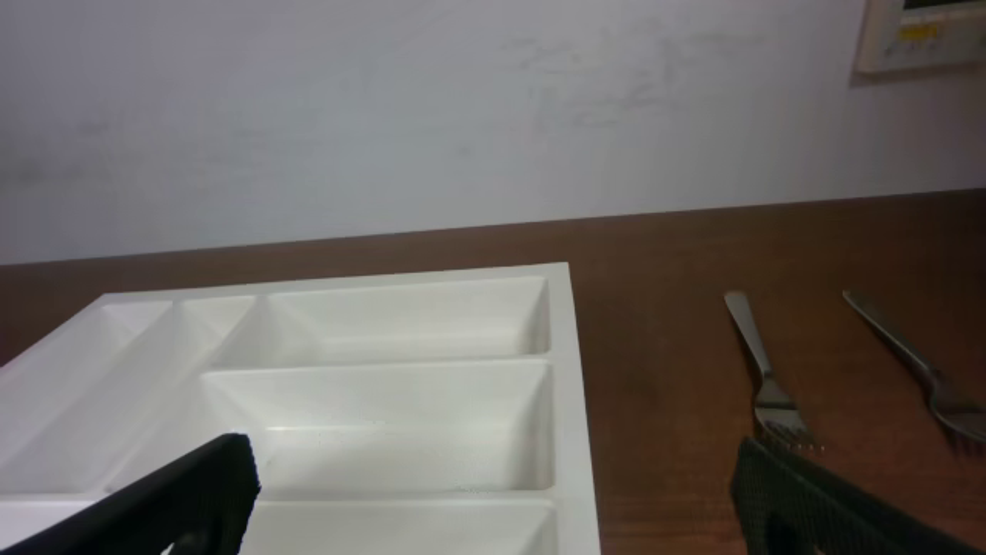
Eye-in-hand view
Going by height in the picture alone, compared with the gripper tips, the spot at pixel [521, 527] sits lower.
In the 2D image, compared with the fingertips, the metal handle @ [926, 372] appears higher.
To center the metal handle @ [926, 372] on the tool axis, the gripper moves 28.8 centimetres right and 12.3 centimetres down.
